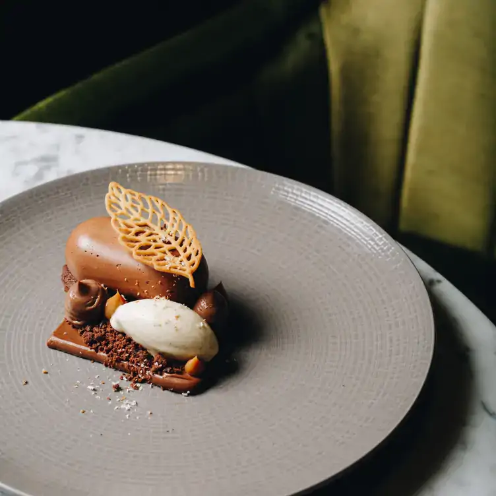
- What's the grasp width for the chocolate dessert at (x=142, y=293) (centimetres)? Answer in JSON.
- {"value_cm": 9.1}
- How long is the cream-colored ice cream quenelle at (x=167, y=329), as best you can tell (centimetres)? Answer in JSON.
- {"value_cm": 5.5}
- Give me the width of the cream-colored ice cream quenelle at (x=167, y=329), please. Use centimetres. Answer in JSON.
- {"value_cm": 2.9}
